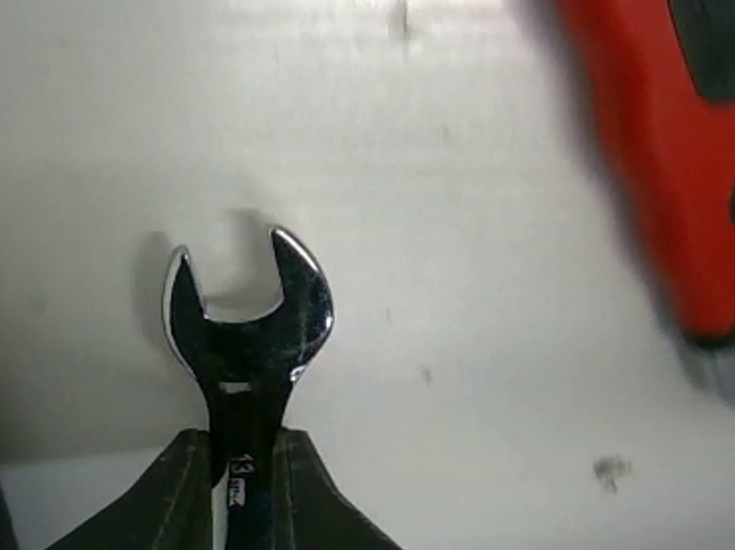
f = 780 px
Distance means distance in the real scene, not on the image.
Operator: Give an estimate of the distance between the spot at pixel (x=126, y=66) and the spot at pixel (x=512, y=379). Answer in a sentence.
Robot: The spot at pixel (x=126, y=66) and the spot at pixel (x=512, y=379) sit about 95 mm from each other.
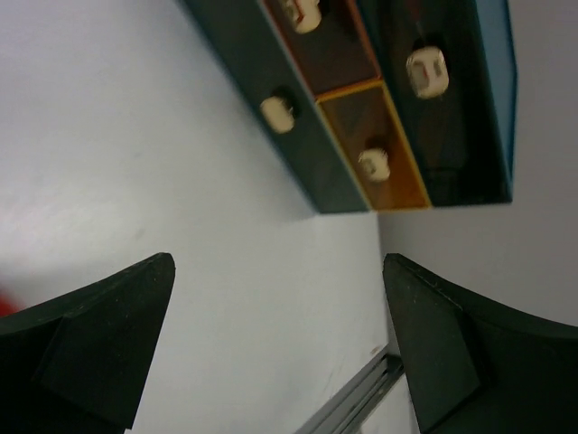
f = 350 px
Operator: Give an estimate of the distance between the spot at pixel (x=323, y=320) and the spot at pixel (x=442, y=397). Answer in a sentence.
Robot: The spot at pixel (x=323, y=320) and the spot at pixel (x=442, y=397) sit about 391 mm from each other.
